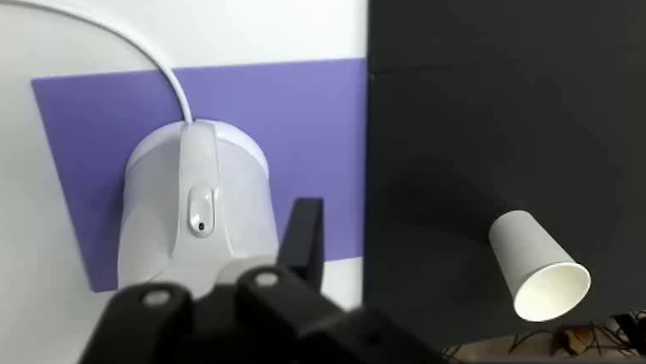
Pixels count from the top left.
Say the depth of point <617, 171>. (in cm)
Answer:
73.0 cm
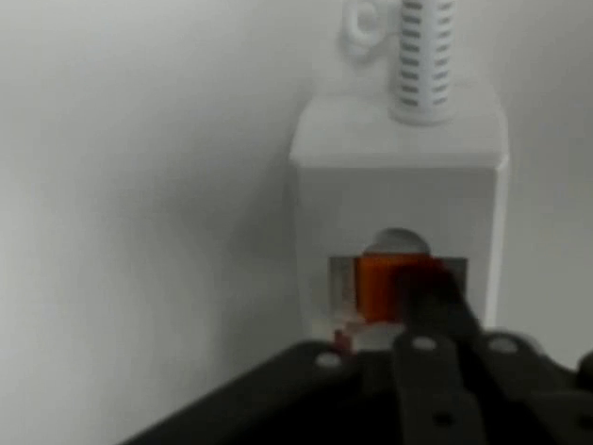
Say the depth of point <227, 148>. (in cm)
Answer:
19.9 cm
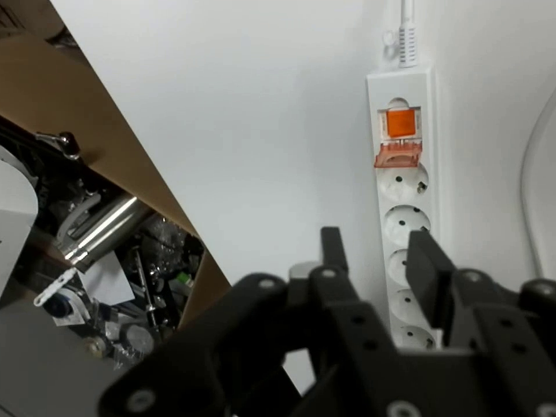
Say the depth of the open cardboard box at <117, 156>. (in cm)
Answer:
91.9 cm
